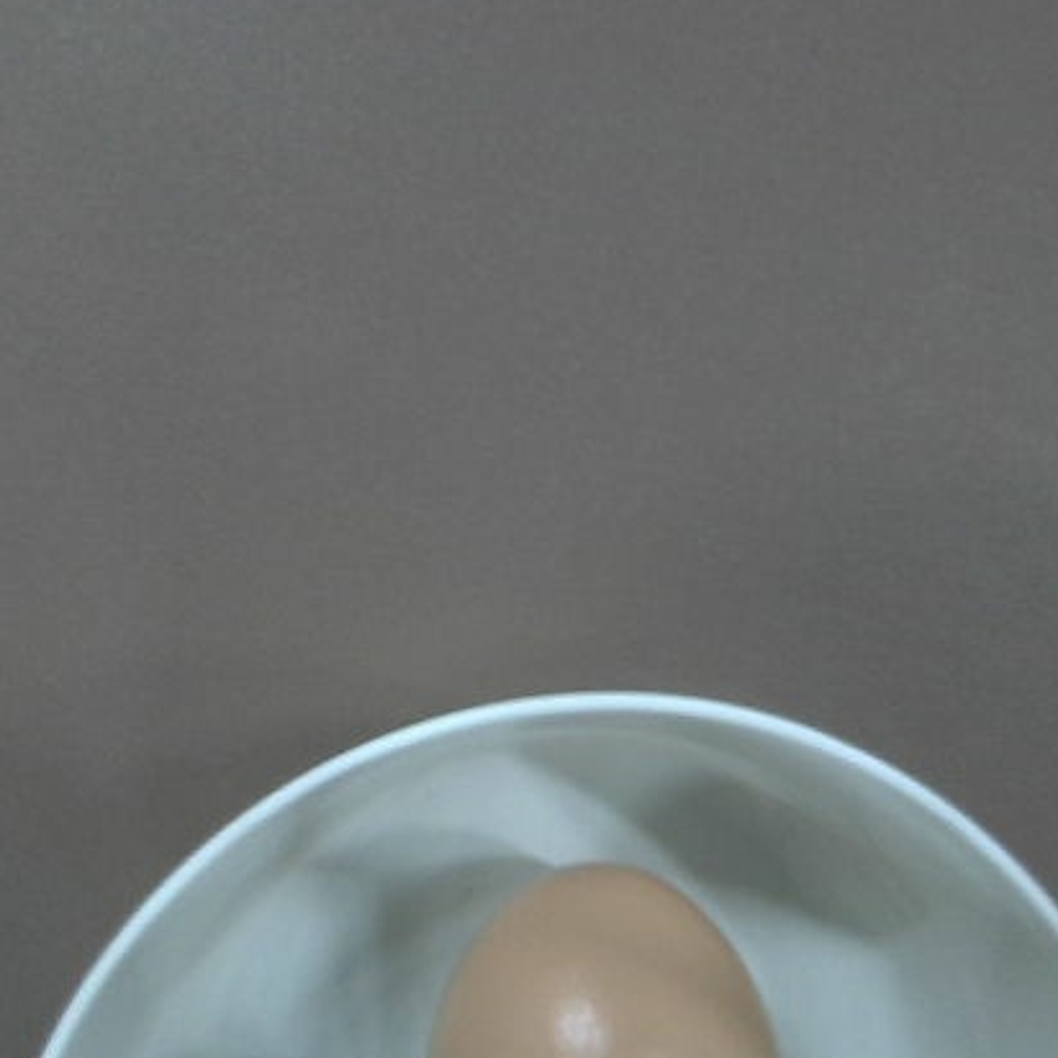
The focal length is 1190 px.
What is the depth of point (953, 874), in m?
0.127
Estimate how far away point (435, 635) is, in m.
0.165
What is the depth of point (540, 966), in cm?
12.9
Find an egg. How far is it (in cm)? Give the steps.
Position in the image: (589, 984)
Edges: (453, 980), (751, 980)
Span in the image = 751 − 453 = 298 px
True span ≈ 3.4 cm
Distance = focal length × true span ÷ span in the image = 1190 × 3.4 ÷ 298 = 13.6 cm
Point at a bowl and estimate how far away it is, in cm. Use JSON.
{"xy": [206, 892], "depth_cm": 12.6}
